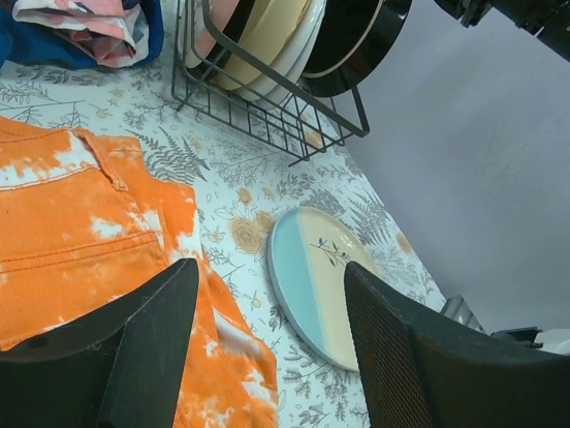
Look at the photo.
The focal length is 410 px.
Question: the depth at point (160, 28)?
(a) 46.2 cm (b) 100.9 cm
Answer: a

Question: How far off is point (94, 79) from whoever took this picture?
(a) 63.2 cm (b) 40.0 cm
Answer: b

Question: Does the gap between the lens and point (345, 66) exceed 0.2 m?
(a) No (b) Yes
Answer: b

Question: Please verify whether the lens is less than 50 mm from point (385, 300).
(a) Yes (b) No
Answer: b

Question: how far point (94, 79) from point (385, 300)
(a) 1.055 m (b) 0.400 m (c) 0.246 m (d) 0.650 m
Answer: b

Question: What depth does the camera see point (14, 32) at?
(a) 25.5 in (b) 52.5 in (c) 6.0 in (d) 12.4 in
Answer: d

